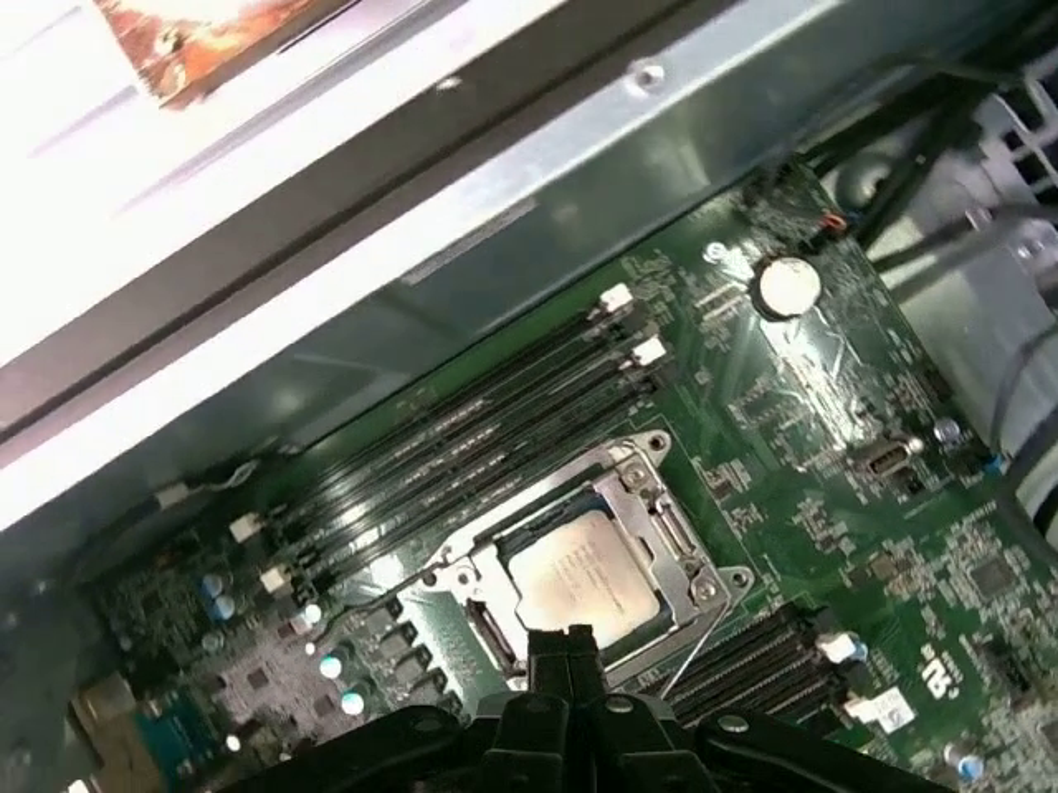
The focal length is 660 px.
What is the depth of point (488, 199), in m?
0.084
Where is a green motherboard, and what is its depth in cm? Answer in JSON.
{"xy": [829, 471], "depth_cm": 22.8}
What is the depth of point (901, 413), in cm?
22.6
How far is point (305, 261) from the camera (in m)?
0.085
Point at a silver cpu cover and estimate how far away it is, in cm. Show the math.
Location: (597, 549)
Edges: (481, 642), (686, 520)
Size in pixels = √((686 − 481)² + (642 − 520)²) = 239 px
True size ≈ 8.3 cm
Distance = focal length × true size / size in pixels = 660 × 8.3 / 239 = 22.9 cm
